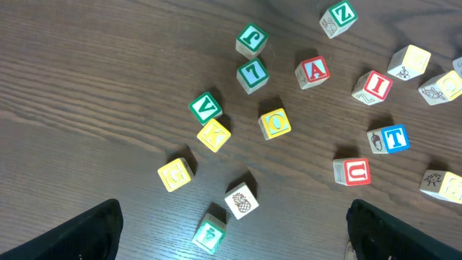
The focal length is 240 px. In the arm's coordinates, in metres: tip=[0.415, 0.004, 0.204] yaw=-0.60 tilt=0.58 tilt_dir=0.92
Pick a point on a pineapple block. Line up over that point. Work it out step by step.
Pineapple block: at (240, 198)
Going straight down, the gripper lands at: (225, 176)
Gap right in the picture ~ 0.017 m
Gap up in the picture ~ -0.023 m
Picture right, in the arm's axes = (cos(yaw), sin(yaw)) = (cos(-0.60), sin(-0.60)) = (0.825, -0.565)
Picture up, in the arm's axes = (-sin(yaw), cos(yaw)) = (0.565, 0.825)
Move = gap right * picture right + gap up * picture up = 0.017 * (0.825, -0.565) + (-0.023) * (0.565, 0.825) = (0.001, -0.029) m
Target = tip + move = (0.415, 0.004) + (0.001, -0.029) = (0.416, -0.025) m
Distance to move = sqrt(0.001**2 + (-0.029)**2) = 0.029 m
Lined up before moving (within 0.02 m)? 0.029 >= 0.02, so no
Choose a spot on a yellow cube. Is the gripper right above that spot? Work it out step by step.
Yellow cube: at (214, 134)
Going straight down, the gripper lands at: (225, 176)
Gap right in the picture ~ -0.016 m
Gap up in the picture ~ 0.051 m
Picture right, in the arm's axes = (cos(yaw), sin(yaw)) = (cos(-0.60), sin(-0.60)) = (0.825, -0.565)
Picture up, in the arm's axes = (-sin(yaw), cos(yaw)) = (0.565, 0.825)
Move = gap right * picture right + gap up * picture up = -0.016 * (0.825, -0.565) + 0.051 * (0.565, 0.825) = (0.016, 0.051) m
Target = tip + move = (0.415, 0.004) + (0.016, 0.051) = (0.431, 0.055) m
Distance to move = sqrt(0.016**2 + 0.051**2) = 0.053 m
Lined up (within 0.02 m)? 0.053 >= 0.02, so no
